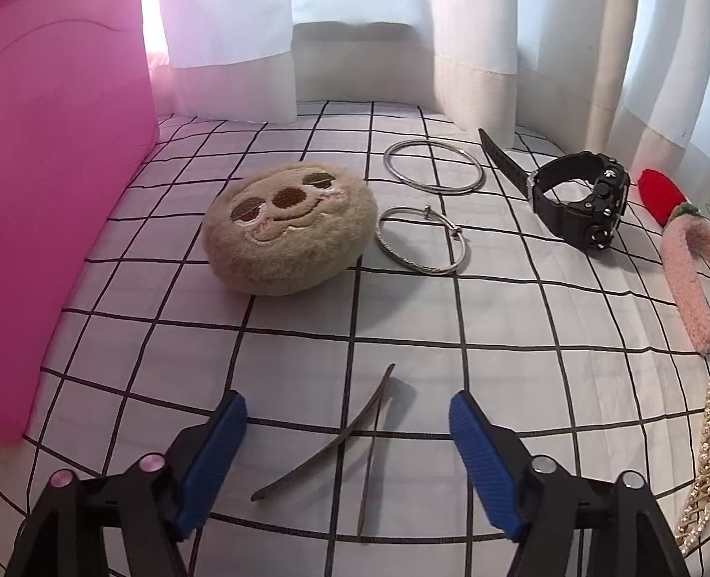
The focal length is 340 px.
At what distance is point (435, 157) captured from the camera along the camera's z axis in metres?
0.24

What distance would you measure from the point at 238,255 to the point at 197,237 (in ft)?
0.25

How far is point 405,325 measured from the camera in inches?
5.69

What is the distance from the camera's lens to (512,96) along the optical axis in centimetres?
21.9

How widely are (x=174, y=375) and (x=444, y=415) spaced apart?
0.365 ft

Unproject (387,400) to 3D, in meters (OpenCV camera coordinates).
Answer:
(0.012, 0.042, 0.123)

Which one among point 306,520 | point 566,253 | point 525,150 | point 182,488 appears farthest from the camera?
point 525,150

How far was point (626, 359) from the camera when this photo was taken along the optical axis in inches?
5.15

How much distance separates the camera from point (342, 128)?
266 mm

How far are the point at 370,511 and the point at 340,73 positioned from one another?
35.6cm

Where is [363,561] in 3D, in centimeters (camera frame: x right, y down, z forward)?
(0.3, 8.9, 8.4)

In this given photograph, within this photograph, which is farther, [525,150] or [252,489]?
[525,150]

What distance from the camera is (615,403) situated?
0.12 meters

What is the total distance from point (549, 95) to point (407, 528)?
0.36 meters

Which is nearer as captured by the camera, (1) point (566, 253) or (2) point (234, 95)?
(1) point (566, 253)

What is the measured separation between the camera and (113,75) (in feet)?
0.52

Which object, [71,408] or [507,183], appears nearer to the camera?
[71,408]

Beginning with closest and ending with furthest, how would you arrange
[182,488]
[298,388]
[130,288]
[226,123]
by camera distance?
[182,488] → [298,388] → [130,288] → [226,123]

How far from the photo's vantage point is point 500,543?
0.282 ft

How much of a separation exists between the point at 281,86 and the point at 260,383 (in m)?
0.25

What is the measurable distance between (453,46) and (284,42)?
13.8 centimetres

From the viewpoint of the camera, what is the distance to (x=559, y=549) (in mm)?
42

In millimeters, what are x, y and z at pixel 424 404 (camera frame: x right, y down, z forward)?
(27, 44, 122)
